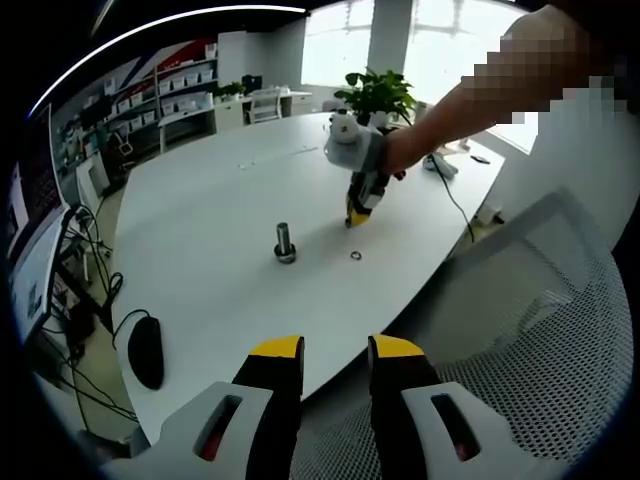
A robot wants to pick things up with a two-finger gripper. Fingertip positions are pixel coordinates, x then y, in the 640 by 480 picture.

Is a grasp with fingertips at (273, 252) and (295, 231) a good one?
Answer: Yes

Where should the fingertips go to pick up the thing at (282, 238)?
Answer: [[270, 234], [297, 249]]

